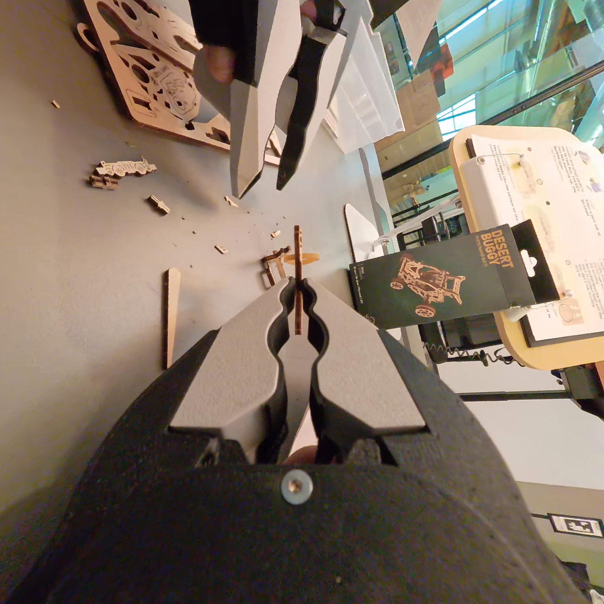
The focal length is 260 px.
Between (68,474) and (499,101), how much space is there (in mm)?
6599

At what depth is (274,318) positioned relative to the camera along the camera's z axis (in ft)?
0.325

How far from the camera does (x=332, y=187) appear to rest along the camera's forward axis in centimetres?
38.9

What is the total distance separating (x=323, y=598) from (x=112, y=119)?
7.76 inches

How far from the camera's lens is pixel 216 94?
0.503ft

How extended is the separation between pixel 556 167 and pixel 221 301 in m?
0.510

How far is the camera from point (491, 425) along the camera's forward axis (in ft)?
12.367

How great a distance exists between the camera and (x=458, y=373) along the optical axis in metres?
3.982

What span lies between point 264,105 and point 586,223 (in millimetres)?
470

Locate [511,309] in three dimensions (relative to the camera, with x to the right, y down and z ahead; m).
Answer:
(0.240, 0.009, 0.306)

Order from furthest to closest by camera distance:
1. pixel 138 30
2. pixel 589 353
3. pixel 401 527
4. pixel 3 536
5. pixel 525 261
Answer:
pixel 589 353 → pixel 525 261 → pixel 138 30 → pixel 3 536 → pixel 401 527

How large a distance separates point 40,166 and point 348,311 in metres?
0.138

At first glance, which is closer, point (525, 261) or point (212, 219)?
point (212, 219)

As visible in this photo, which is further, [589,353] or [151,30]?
[589,353]

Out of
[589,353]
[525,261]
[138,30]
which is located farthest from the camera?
[589,353]

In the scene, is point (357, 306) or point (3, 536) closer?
point (3, 536)

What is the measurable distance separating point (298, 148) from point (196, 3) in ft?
0.296

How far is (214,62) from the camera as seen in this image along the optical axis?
13.5 cm

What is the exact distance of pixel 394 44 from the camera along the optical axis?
184.34 inches

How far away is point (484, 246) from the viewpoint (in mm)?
298

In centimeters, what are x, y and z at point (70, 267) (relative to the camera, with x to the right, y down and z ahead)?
(-9.5, -1.4, 10.6)

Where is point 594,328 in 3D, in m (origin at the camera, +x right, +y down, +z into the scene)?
(0.364, 0.033, 0.332)

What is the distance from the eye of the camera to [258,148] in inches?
6.13
